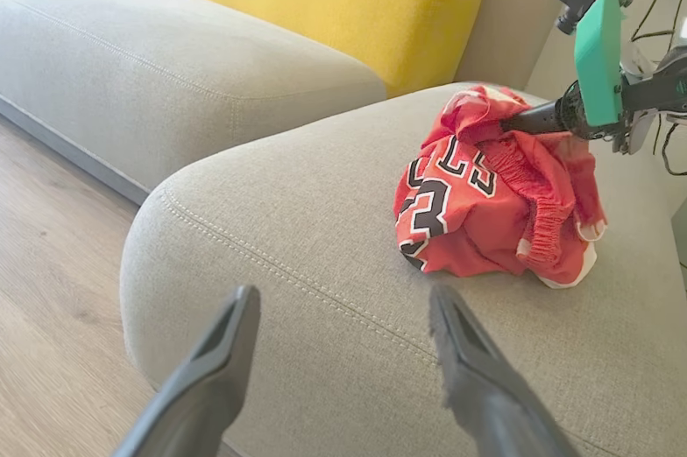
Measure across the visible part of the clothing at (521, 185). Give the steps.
Physical span ≈ 15.7 cm
Endpoints: (402, 173), (598, 194)
Span in pixels = √((598 - 402)² + (194 - 173)²) = 197 px
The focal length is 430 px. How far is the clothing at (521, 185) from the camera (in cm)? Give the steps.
Distance = focal length × physical span / span in pixels = 430 × 15.7 / 197 = 34.3 cm
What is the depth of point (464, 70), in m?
1.258
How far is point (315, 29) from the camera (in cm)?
110.3
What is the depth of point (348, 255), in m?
0.356
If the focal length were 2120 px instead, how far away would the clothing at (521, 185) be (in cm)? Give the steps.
Distance = focal length × physical span / span in pixels = 2120 × 15.7 / 197 = 169.0 cm
